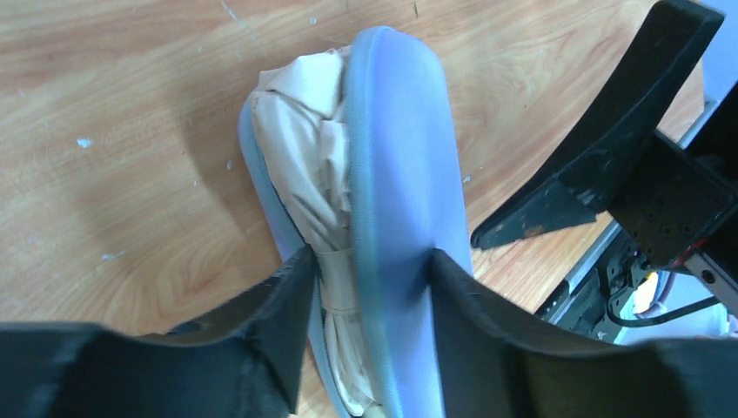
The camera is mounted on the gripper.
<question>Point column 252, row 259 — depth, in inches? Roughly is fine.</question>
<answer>approx. 6 in</answer>
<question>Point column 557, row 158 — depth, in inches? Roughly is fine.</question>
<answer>approx. 6 in</answer>
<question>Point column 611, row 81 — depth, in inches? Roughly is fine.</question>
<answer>approx. 6 in</answer>
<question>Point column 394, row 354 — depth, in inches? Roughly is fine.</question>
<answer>approx. 5 in</answer>
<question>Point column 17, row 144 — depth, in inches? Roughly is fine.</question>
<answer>approx. 5 in</answer>
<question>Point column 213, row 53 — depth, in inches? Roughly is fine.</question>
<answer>approx. 6 in</answer>
